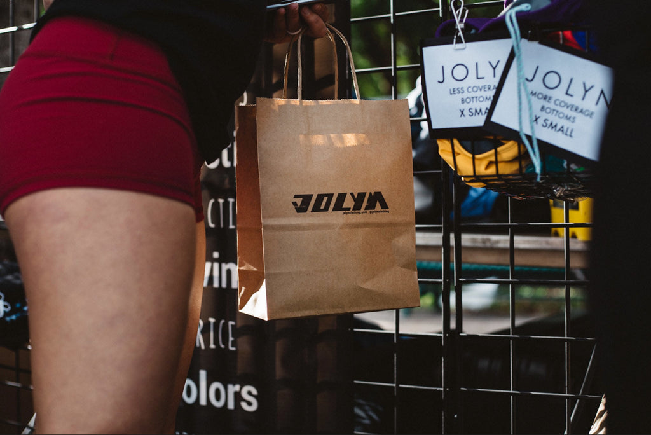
What's the real length of the kraft paper shopping bag @ [323, 207], longest dimension?
0.319 metres.
Do you know how wide the kraft paper shopping bag @ [323, 207] is?
0.217 metres.
The jolyn logo on bag @ [341, 202] — real length?
0.119 metres.
How far does the camera sit from the kraft paper shopping bag @ [323, 207]?
0.959 metres.
